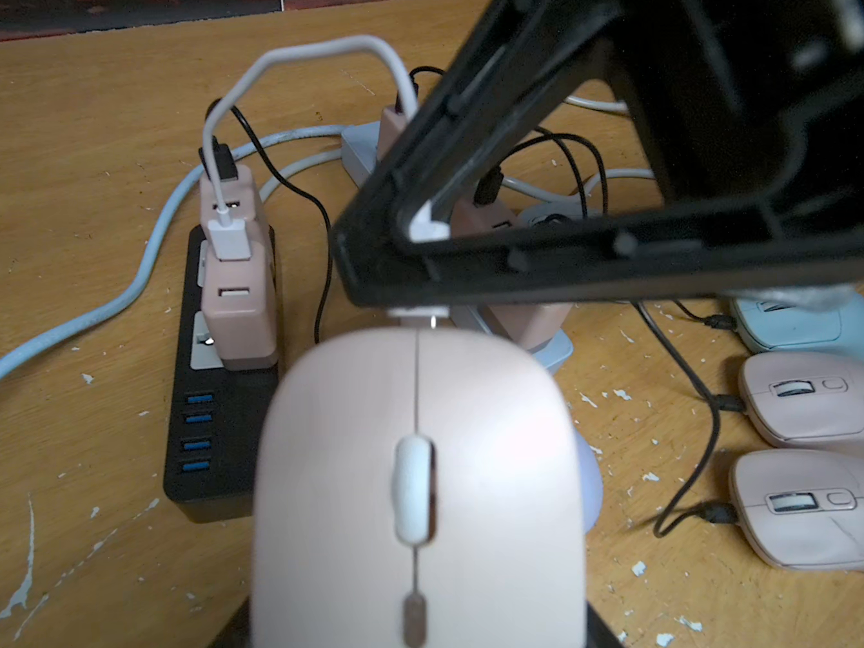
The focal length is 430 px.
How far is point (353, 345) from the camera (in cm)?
7.4
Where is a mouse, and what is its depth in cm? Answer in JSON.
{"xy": [832, 513], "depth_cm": 21.6}
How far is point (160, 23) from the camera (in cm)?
44.6
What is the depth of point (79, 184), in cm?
30.1
